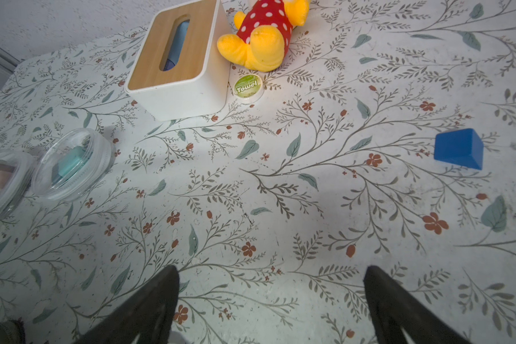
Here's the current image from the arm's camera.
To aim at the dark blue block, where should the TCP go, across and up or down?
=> Correction is 181 mm right and 20 mm up.
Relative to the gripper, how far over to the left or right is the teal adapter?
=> 283 mm left, roughly.
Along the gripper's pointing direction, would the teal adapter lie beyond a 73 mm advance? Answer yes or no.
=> Yes.
